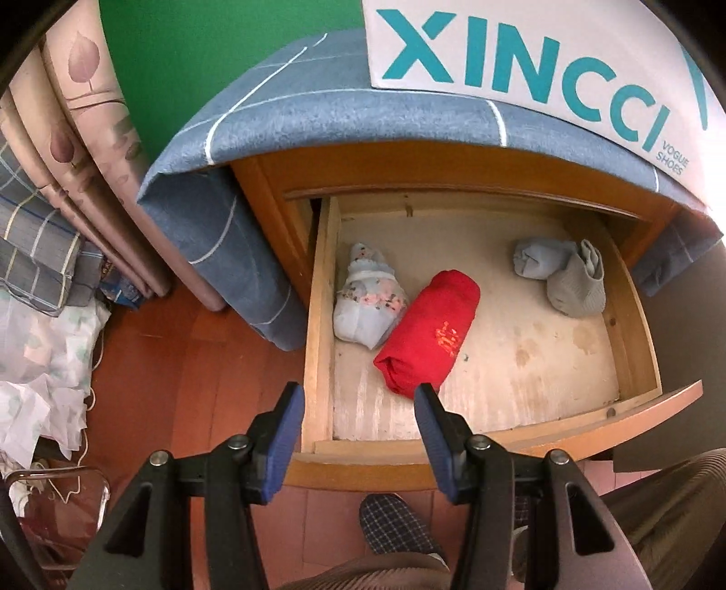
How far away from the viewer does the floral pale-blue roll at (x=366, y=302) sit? The floral pale-blue roll at (x=366, y=302) sits about 276 millimetres away.
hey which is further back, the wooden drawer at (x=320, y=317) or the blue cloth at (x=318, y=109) The wooden drawer, I'd say.
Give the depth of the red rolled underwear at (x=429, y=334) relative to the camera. It's roughly 245 millimetres from the lens.
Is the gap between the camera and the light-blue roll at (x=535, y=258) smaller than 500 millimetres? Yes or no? yes
